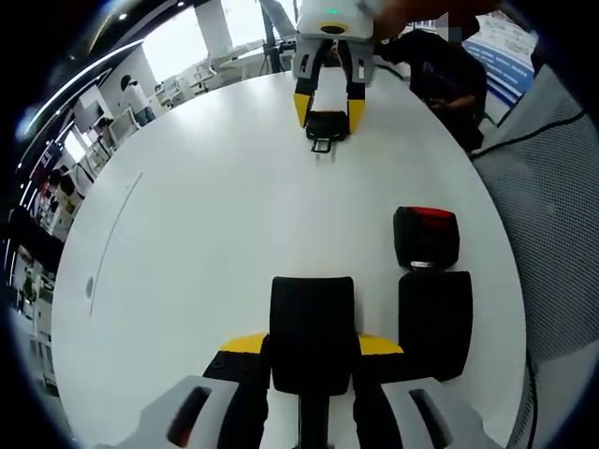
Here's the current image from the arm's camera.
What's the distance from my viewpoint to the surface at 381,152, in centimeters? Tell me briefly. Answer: That's 20.5cm.
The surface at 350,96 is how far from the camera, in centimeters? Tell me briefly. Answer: It's about 18.9cm away.
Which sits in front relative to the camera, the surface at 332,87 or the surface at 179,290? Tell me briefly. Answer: That's the surface at 179,290.
